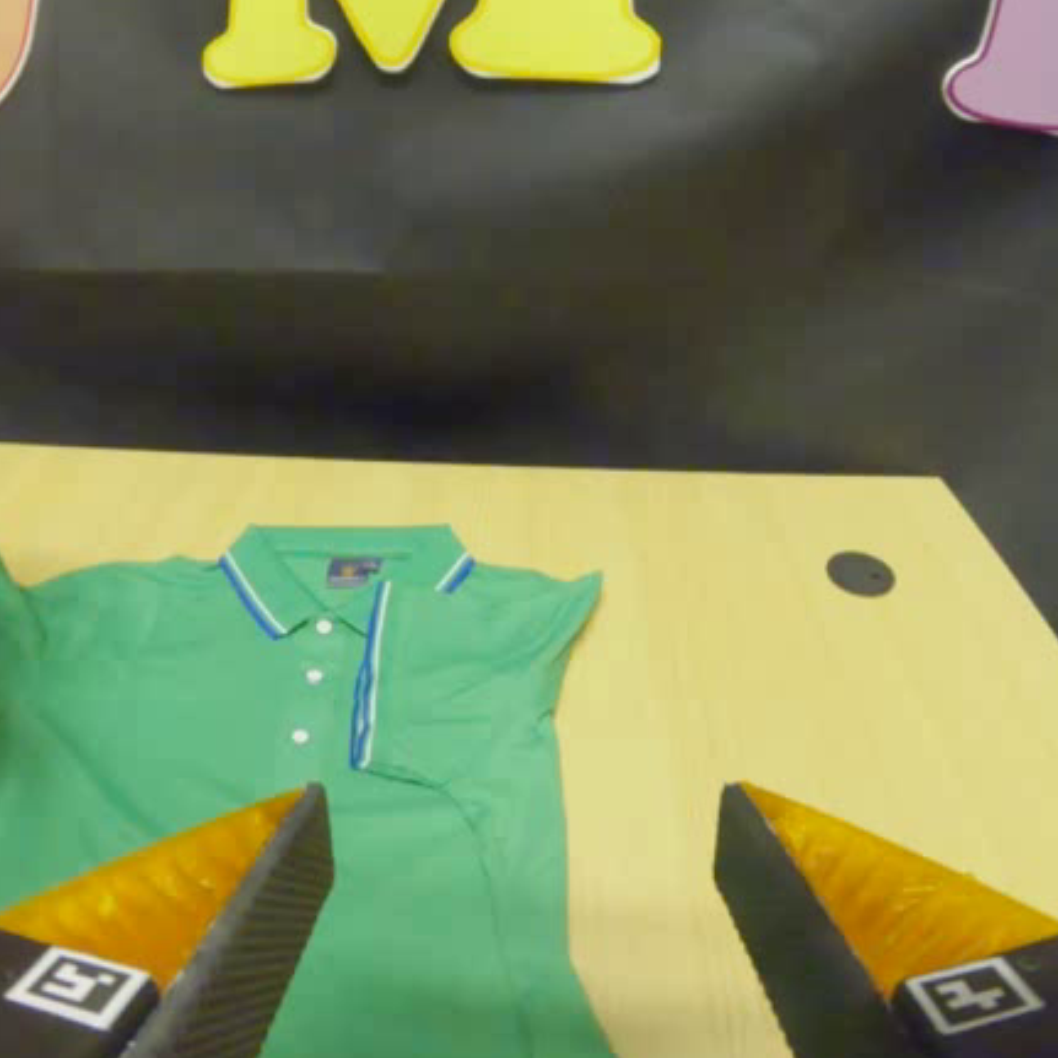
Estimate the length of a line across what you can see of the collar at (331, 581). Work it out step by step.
Physical size ≈ 16.1 cm
Opposite edges: (229, 581), (462, 581)
Apparent size = 462 - 229 = 233 px
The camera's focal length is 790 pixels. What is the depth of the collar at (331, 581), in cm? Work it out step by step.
Depth = focal length · physical size / apparent size = 790 · 16.1 / 233 = 54.6 cm
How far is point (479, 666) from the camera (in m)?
0.456
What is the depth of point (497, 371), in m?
0.659
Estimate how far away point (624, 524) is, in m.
0.609
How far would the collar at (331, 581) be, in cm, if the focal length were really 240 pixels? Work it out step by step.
Depth = focal length · physical size / apparent size = 240 · 16.1 / 233 = 16.6 cm
